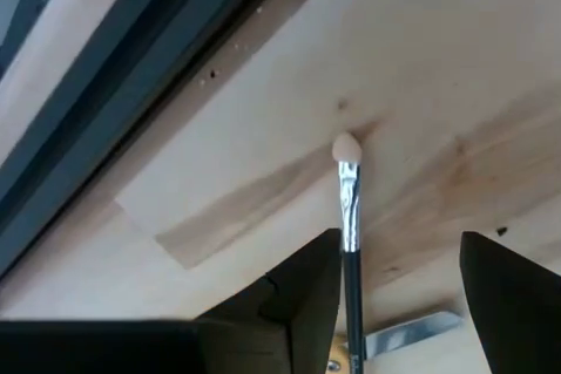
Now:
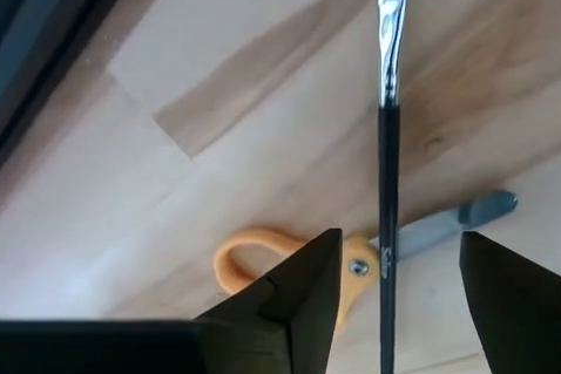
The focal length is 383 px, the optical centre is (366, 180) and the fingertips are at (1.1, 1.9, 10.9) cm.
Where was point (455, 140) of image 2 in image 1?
[408, 269]
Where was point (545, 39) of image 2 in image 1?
[475, 201]
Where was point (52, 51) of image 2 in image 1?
[68, 195]
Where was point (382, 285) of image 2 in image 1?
out of view
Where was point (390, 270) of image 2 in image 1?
[357, 371]
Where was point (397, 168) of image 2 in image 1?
[360, 288]
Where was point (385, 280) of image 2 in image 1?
out of view
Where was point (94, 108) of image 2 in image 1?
[101, 229]
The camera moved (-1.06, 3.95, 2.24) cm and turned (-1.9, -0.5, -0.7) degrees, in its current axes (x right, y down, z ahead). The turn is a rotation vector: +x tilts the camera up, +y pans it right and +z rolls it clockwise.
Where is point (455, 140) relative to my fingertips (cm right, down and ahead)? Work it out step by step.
Match in image 1: (408, 269)
Lens distortion: small
With the camera's turn undone = (408, 269) rotated by (1.9, 0.5, 0.7) degrees = (410, 256)
Shift in y = 256 - 140 = 116 px
Pixels from centre = 256 - 180 = 76 px
Depth = (focal length * move down - pixels from centre * move ahead) / shift = (383 * 3.95 - 76 * 2.24) / 116 = (1512.85 - 170.24) / 116 = 1342.61 / 116 = 11.6 cm
Right of the camera = (x - centre x) * depth / focal length = (455 - 366) * 11.6 / 383 = 2.7 cm
Down from the camera = (y - centre y) * depth / focal length = (140 - 180) * 11.6 / 383 = -1.2 cm
Offset = (right, down, depth) - fingertips = (2.7, -1.2, 11.6) - (1.1, 1.9, 10.9) = (1.6, -3.1, 0.7) cm
Between the fingers? no
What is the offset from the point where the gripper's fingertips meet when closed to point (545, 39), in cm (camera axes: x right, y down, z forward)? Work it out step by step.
Match in image 1: (475, 201)
Lens distortion: small
With the camera's turn undone = (475, 201) rotated by (1.9, 0.5, 0.7) degrees = (478, 190)
Shift in y = 190 - 39 = 151 px
Pixels from centre = 190 - 180 = 10 px
Depth = (focal length * move down - pixels from centre * move ahead) / shift = (383 * 3.95 - 10 * 2.24) / 151 = (1512.85 - 22.4) / 151 = 1490.45 / 151 = 9.9 cm
Right of the camera = (x - centre x) * depth / focal length = (545 - 366) * 9.9 / 383 = 4.6 cm
Down from the camera = (y - centre y) * depth / focal length = (39 - 180) * 9.9 / 383 = -3.6 cm
Offset = (right, down, depth) - fingertips = (4.6, -3.6, 9.9) - (1.1, 1.9, 10.9) = (3.5, -5.5, -1.0) cm
Between the fingers? no
